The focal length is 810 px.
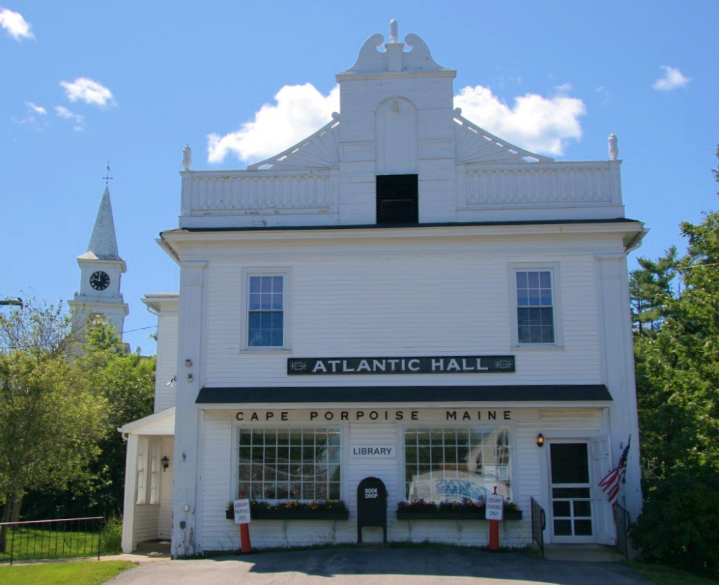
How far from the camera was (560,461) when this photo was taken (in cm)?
1688

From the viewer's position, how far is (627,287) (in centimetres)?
1725

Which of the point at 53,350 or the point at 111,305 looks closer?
the point at 53,350

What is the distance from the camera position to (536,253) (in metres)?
17.5

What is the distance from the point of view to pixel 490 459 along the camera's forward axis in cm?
1680

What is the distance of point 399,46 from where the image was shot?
18922 mm

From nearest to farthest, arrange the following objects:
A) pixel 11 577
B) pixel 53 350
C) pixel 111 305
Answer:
pixel 11 577 → pixel 53 350 → pixel 111 305

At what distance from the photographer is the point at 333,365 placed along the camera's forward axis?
17203 millimetres

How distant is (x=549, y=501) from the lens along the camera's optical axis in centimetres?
1662

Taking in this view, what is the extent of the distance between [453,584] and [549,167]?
30.8 ft

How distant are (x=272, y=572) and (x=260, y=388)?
13.9 feet

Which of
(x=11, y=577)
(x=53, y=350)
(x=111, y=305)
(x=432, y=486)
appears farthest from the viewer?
(x=111, y=305)

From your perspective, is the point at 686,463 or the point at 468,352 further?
the point at 686,463

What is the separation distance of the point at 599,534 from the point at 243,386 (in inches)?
311

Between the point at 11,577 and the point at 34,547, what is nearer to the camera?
the point at 11,577

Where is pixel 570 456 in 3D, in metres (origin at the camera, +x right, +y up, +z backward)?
(4.38, -3.41, -16.86)

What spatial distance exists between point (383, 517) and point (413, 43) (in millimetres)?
10711

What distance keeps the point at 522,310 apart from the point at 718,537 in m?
5.73

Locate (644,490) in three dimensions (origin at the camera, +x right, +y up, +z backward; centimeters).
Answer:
(597, -415, -1703)

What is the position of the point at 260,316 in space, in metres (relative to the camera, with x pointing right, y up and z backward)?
(-2.16, -0.52, -17.66)

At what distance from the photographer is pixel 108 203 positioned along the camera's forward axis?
72125 mm

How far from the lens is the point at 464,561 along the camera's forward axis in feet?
48.1

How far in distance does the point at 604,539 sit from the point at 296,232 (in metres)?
8.97
